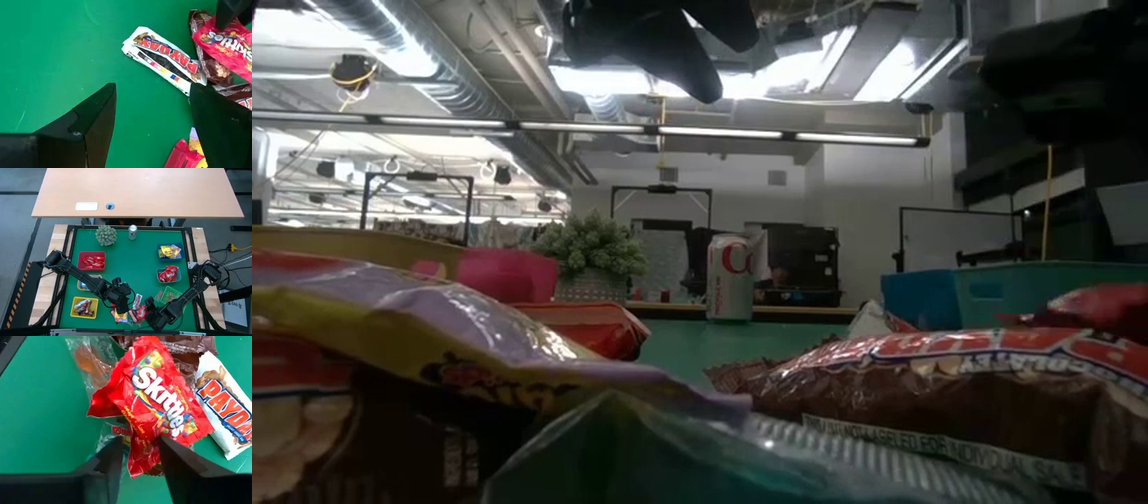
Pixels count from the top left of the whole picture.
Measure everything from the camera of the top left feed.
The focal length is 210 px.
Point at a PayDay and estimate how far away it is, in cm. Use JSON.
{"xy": [166, 60], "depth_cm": 22.5}
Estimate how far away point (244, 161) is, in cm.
6.1
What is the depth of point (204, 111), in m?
0.085
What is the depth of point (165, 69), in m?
0.227
